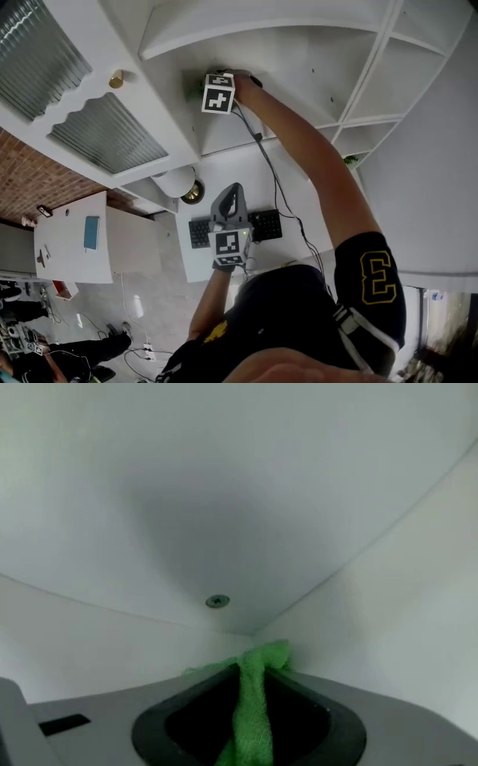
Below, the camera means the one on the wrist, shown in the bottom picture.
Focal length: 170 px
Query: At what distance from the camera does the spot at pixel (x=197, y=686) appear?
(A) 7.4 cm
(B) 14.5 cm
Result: A
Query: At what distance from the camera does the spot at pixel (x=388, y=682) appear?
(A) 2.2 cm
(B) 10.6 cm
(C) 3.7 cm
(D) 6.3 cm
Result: D
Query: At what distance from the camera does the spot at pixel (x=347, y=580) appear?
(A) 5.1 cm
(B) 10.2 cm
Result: B
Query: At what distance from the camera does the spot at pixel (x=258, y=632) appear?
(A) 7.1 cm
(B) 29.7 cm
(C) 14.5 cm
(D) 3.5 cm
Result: C
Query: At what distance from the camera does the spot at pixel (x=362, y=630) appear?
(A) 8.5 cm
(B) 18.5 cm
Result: A
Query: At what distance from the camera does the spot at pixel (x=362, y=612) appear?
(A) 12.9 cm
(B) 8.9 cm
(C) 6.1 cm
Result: B
